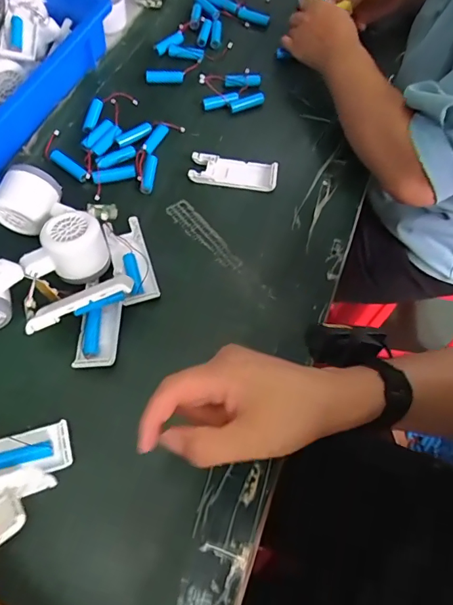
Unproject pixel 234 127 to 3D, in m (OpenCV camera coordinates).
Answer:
(0.010, -0.236, 0.606)

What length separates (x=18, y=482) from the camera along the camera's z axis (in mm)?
354

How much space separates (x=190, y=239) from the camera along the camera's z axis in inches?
20.00

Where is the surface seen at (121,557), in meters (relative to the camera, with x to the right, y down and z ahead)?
(-0.086, 0.209, 0.368)

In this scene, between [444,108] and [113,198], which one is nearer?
[444,108]

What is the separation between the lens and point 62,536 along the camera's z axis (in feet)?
1.19

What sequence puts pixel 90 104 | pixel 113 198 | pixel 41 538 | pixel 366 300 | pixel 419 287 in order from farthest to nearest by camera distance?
pixel 366 300
pixel 419 287
pixel 90 104
pixel 113 198
pixel 41 538

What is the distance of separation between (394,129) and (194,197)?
231 millimetres

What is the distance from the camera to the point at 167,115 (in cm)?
59.2

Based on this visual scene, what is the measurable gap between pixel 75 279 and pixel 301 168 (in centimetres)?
30.6

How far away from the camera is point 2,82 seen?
1.820 feet

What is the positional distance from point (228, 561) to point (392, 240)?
1.760ft

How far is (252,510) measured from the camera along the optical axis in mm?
382

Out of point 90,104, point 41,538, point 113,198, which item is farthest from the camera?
point 90,104

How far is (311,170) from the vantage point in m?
0.56

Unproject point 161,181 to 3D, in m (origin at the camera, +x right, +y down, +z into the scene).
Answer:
(-0.078, -0.145, 0.537)

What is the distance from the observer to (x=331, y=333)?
384mm

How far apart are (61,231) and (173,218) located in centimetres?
13.4

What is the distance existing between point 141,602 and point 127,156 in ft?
1.52

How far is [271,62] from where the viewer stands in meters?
0.66

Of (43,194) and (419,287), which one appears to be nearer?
(43,194)

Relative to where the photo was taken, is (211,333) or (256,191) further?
(256,191)

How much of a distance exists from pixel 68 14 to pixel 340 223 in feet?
1.56
